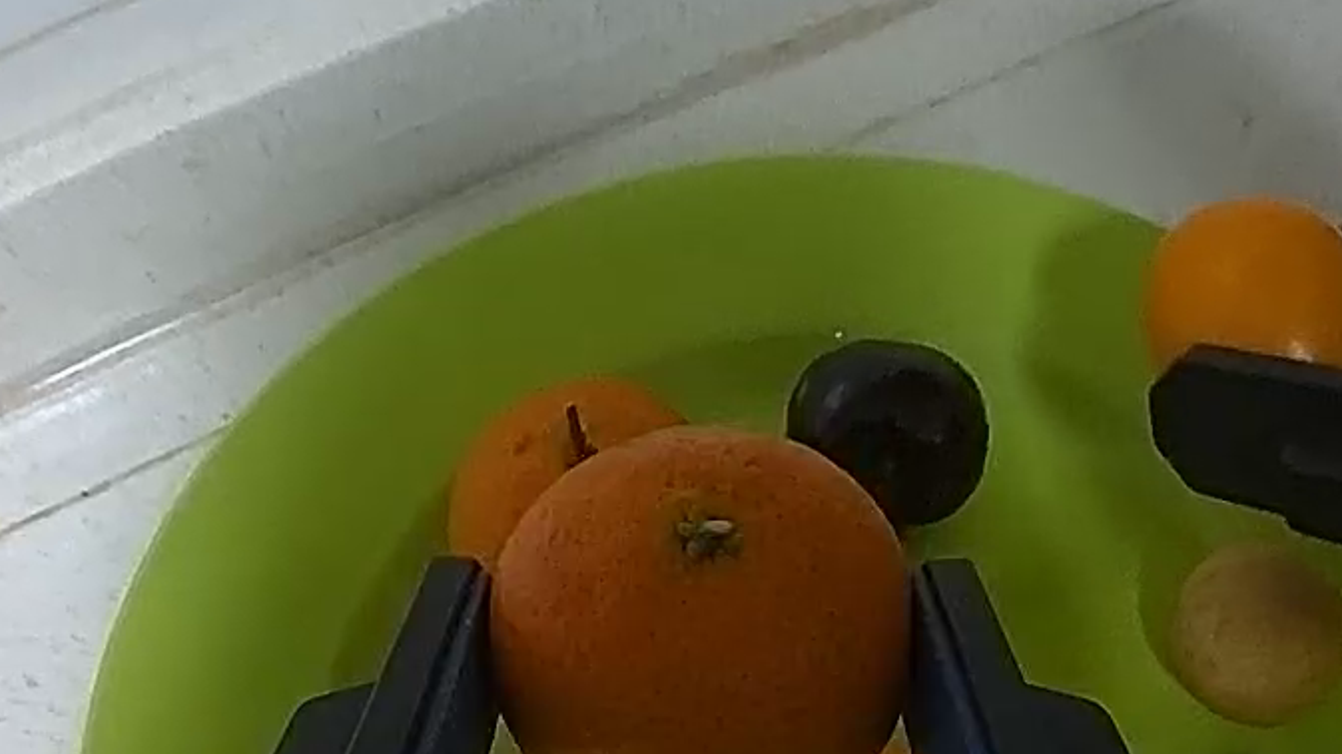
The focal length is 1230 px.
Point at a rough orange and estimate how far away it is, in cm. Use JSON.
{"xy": [698, 663], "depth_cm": 9.4}
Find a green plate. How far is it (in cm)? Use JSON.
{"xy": [236, 523], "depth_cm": 17.2}
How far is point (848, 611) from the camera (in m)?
0.100
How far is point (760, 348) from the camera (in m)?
0.202
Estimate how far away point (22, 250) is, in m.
0.192
